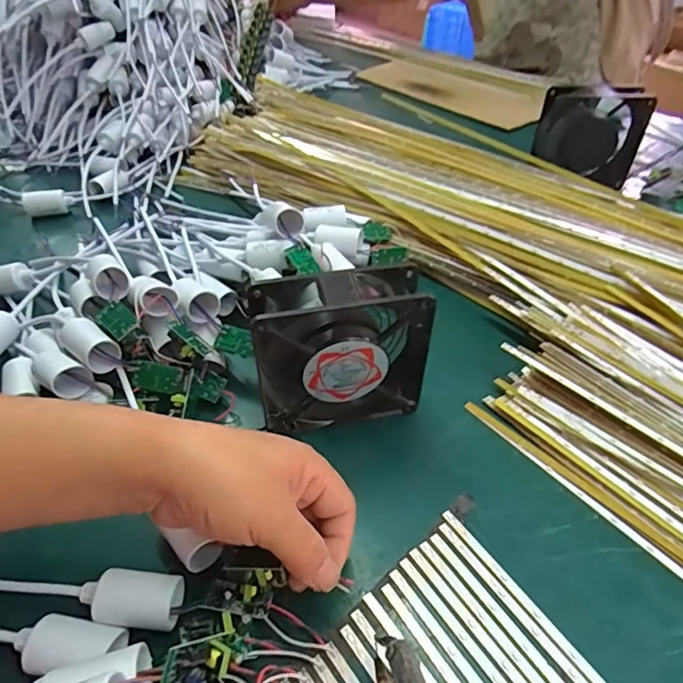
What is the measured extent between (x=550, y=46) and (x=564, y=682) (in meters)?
1.126

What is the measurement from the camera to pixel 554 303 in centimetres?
46.0

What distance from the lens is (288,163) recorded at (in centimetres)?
64.3

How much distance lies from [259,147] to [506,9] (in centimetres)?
73.9

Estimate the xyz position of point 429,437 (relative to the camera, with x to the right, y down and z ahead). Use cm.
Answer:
(6.7, 7.4, 39.0)

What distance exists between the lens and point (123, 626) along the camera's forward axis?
27.8cm

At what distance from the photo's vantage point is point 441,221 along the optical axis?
0.530m

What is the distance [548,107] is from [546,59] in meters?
0.531

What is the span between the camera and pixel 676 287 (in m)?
0.440

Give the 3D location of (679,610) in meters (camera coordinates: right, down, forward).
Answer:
(0.200, 0.159, 0.301)

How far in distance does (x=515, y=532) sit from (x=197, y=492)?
0.692 feet

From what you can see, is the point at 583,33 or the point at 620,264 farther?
the point at 583,33

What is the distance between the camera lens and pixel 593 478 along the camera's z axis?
1.174 ft

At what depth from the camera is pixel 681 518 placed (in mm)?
333

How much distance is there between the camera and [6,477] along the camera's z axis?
246 mm

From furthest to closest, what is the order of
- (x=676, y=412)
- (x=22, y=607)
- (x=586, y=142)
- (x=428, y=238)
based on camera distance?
(x=586, y=142), (x=428, y=238), (x=676, y=412), (x=22, y=607)

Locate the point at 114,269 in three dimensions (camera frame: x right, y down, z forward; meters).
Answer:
(-0.180, -0.057, 0.404)

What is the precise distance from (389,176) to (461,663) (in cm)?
49.5

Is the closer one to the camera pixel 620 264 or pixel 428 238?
pixel 620 264

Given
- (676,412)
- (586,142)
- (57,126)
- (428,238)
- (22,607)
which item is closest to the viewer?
(22,607)

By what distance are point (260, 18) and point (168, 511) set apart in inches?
36.30

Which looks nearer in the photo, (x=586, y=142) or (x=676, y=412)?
(x=676, y=412)

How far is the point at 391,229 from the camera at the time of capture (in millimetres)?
540
